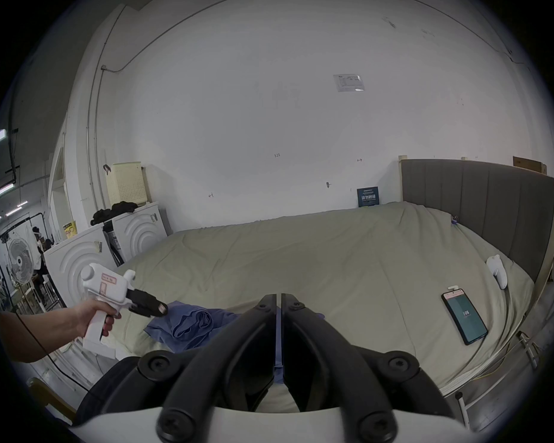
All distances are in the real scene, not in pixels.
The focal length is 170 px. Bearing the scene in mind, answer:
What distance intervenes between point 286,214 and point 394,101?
1.310 metres

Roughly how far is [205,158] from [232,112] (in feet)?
1.504

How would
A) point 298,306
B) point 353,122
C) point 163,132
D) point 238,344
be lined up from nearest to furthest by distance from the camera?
point 238,344 → point 298,306 → point 353,122 → point 163,132

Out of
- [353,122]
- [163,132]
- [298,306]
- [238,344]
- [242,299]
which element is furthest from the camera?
[163,132]

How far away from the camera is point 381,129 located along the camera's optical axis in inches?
39.58

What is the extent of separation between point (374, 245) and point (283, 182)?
861 mm

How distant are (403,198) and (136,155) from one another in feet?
8.847

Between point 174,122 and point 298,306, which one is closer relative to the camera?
point 298,306

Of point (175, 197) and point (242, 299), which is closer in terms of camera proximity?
point (242, 299)

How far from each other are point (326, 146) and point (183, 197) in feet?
4.431

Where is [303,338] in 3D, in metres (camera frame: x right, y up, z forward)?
(0.012, -0.052, 0.064)

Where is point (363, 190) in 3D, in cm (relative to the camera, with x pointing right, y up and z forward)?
(66.3, 24.2, 117.5)

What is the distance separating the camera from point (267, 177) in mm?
1282

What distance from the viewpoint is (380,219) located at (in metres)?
0.772

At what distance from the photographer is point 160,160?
4.615ft

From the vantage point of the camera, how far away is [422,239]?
0.495 metres

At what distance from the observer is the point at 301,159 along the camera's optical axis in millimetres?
1199

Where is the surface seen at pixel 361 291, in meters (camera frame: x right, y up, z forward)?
(0.221, -0.182, 0.386)

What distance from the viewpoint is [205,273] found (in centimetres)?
62.0

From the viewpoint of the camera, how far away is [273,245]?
778 millimetres

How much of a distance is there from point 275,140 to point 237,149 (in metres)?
0.317

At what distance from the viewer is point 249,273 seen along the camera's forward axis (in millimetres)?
574

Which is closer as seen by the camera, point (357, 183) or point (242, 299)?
point (242, 299)
